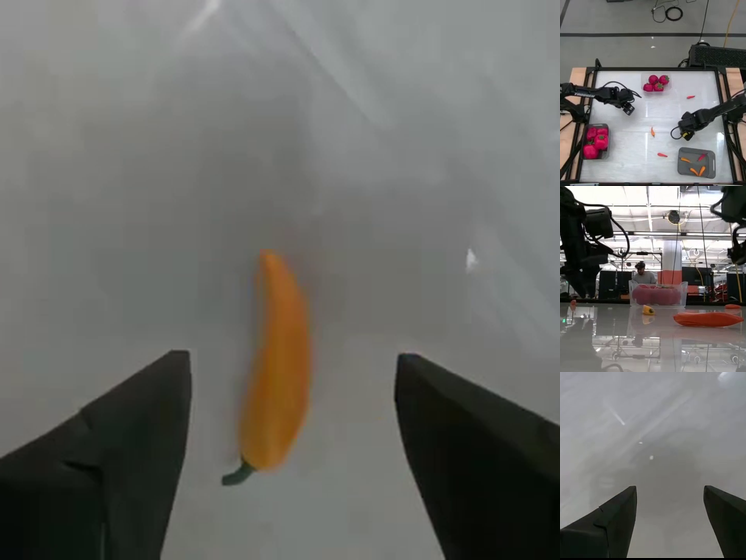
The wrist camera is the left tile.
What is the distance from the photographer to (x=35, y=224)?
4.52 inches

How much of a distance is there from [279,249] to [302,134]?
2.7cm

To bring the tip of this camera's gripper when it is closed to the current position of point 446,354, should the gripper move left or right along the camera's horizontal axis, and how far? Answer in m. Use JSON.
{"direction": "right", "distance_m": 0.039}

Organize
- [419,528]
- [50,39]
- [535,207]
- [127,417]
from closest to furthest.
[127,417] < [50,39] < [535,207] < [419,528]

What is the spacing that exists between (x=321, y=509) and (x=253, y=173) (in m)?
0.097

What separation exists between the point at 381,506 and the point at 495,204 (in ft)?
0.294

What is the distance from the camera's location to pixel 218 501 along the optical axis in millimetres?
142

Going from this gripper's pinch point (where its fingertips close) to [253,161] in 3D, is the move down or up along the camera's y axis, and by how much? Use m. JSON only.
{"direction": "up", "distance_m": 0.046}

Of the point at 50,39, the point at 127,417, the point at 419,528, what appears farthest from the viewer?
the point at 419,528

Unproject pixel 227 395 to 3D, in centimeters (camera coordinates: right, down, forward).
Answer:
(-1.4, 3.1, 13.2)

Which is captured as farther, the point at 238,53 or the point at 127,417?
the point at 238,53

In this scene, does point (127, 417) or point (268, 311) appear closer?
point (127, 417)

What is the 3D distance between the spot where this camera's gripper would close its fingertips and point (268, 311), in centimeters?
2.0

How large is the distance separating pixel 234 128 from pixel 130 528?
82 millimetres

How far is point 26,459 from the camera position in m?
0.059

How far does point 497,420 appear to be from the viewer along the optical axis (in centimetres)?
7.6

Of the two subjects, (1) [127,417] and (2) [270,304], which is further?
(2) [270,304]

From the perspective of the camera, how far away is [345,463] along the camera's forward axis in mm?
142

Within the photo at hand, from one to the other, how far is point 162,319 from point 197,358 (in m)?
0.014

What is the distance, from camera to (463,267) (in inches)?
5.01

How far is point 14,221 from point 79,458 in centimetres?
7.5

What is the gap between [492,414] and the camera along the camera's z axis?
0.078 meters

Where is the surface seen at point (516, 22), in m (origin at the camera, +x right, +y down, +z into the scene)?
(0.051, -0.056, 0.112)

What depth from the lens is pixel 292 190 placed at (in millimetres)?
118

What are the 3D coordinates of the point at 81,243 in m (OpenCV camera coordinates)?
(-0.047, -0.009, 0.117)

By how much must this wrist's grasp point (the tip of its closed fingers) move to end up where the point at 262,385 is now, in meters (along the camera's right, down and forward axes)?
(-0.009, 0.008, 0.021)

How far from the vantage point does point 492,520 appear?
73mm
